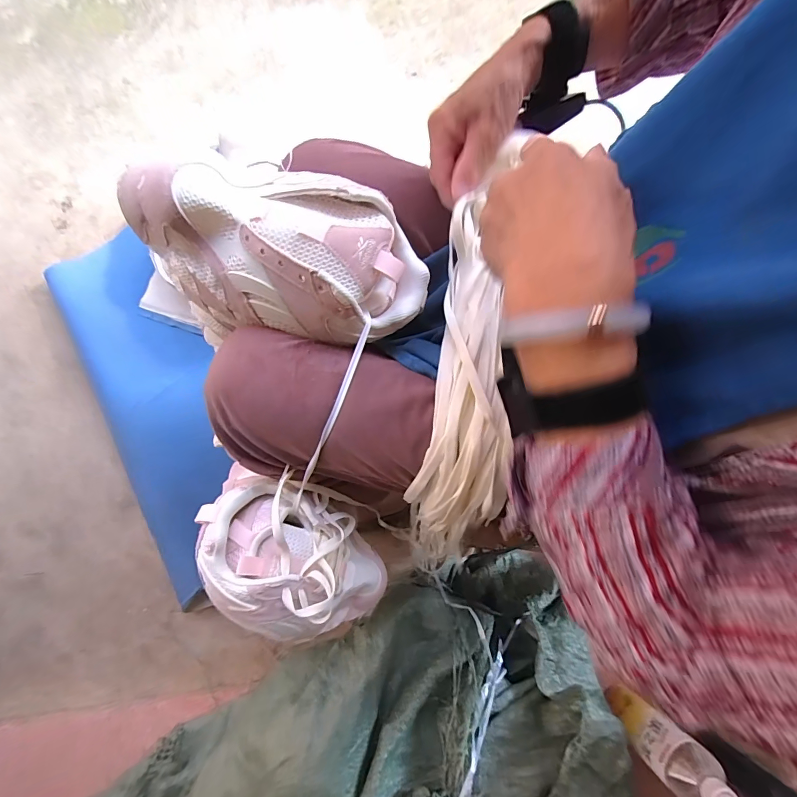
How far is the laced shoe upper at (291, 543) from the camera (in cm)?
37.8
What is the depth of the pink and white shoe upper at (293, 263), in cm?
30.2
